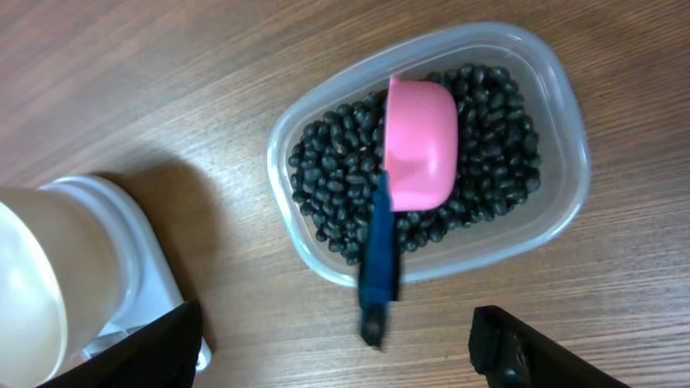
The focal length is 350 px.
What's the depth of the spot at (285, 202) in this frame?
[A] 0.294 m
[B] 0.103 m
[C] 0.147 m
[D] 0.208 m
D
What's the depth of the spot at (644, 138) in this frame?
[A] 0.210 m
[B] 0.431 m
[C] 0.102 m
A
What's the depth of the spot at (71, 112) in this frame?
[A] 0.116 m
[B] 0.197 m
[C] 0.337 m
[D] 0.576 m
C
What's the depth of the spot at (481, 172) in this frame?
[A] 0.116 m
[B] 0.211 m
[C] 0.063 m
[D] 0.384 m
B
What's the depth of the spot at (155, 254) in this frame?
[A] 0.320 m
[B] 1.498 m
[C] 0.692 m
A
